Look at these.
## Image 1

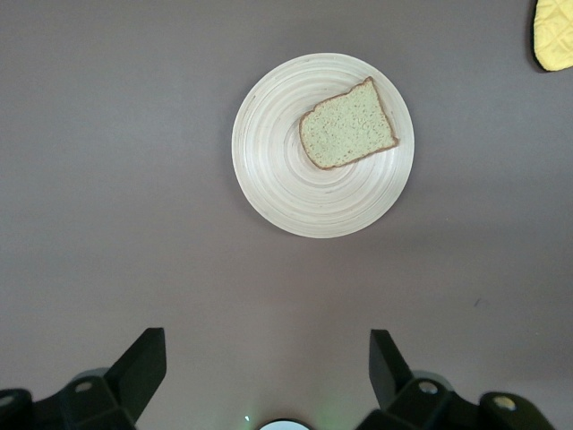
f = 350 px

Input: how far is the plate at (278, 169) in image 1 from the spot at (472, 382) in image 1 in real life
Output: 575 millimetres
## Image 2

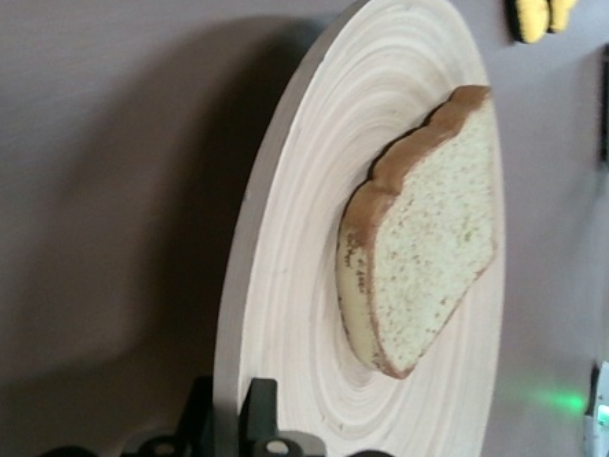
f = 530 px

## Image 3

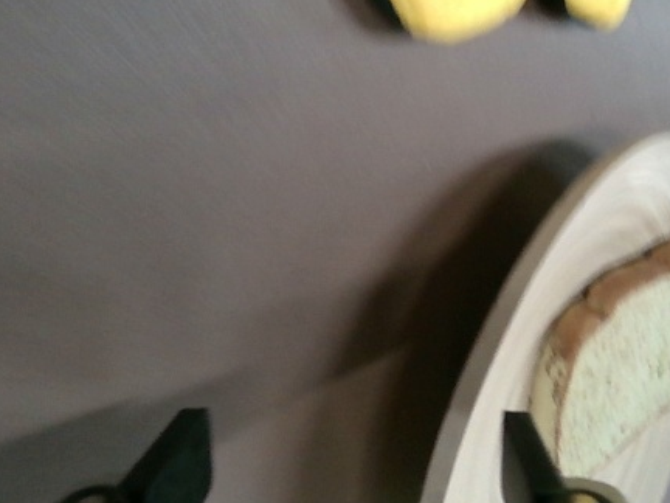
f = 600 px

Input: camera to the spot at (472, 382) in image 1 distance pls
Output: 695 millimetres
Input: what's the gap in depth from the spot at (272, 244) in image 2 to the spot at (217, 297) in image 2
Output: 50 millimetres
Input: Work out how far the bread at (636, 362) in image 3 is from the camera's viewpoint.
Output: 291 millimetres
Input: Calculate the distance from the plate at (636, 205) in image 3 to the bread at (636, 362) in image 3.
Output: 84 millimetres
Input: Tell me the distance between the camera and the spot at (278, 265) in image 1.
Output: 657 millimetres
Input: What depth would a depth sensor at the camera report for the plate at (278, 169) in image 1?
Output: 608 millimetres
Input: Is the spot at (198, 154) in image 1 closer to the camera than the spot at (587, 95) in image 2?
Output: Yes
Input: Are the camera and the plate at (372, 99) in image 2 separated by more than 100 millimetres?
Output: Yes
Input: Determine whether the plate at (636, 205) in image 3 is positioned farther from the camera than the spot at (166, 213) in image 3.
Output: Yes
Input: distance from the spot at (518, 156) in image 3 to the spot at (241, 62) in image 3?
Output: 140 millimetres
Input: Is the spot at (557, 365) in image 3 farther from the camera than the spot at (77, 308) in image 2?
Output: Yes
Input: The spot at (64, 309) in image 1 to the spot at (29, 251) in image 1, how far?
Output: 130 millimetres
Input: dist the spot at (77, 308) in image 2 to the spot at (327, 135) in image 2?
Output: 104 millimetres
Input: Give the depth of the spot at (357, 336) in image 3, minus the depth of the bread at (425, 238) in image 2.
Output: -59 millimetres
